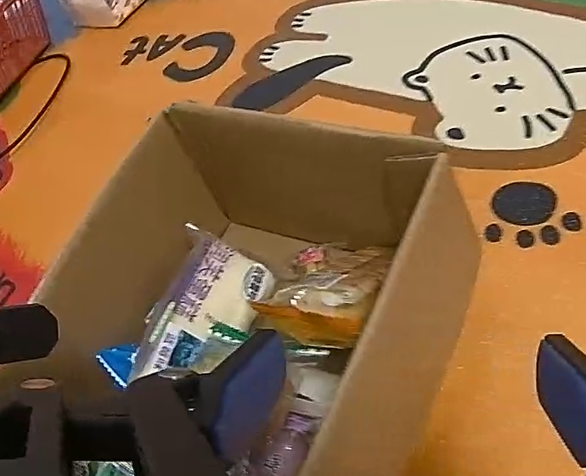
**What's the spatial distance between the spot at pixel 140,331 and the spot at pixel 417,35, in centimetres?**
They're about 29.4 centimetres apart.

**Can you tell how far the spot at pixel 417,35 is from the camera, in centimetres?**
Close to 45.5 centimetres.

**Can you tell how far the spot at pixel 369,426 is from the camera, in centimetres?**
21.6 centimetres or so.

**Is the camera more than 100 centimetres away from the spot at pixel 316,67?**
No.

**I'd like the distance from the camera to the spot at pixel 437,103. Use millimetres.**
Approximately 405 millimetres.

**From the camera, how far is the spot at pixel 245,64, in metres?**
0.501 metres.

